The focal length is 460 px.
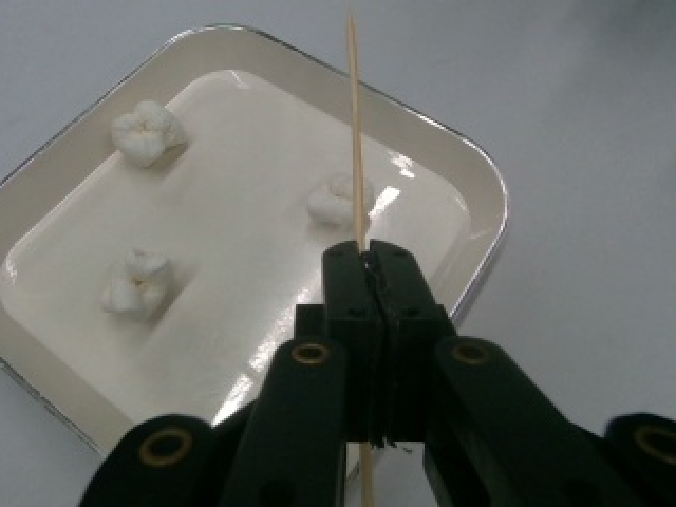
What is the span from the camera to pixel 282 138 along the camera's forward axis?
0.608 ft

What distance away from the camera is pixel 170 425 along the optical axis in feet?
0.195

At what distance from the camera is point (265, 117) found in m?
0.190

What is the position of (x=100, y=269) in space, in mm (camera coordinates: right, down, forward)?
(-85, 6, 159)

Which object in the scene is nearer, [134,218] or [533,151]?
[134,218]

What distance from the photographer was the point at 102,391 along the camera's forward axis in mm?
142

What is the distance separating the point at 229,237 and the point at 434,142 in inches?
3.31

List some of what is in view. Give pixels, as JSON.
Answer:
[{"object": "thin wooden skewer", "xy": [355, 127]}]

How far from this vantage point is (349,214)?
0.513 ft

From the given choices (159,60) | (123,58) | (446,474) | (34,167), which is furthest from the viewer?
(123,58)

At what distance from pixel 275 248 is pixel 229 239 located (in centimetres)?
1.7

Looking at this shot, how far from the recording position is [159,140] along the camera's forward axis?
16.7cm

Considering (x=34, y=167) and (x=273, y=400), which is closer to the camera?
(x=273, y=400)

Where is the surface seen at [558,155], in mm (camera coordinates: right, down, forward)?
(90, -40, 190)

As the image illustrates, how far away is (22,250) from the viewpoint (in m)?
0.160

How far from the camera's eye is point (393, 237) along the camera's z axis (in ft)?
0.555

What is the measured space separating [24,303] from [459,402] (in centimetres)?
15.4

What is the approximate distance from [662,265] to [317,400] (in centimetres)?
16.3
